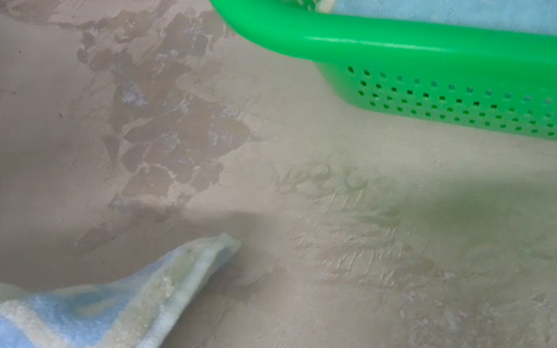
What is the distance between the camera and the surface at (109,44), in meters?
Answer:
0.31 m.
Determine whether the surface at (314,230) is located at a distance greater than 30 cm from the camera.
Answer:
No.
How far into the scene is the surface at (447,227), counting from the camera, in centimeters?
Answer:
18 cm.
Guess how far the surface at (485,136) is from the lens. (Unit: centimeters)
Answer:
19 cm.
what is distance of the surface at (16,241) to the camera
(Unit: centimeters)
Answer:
26 cm.
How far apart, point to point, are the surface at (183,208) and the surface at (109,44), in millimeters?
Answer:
144 mm.
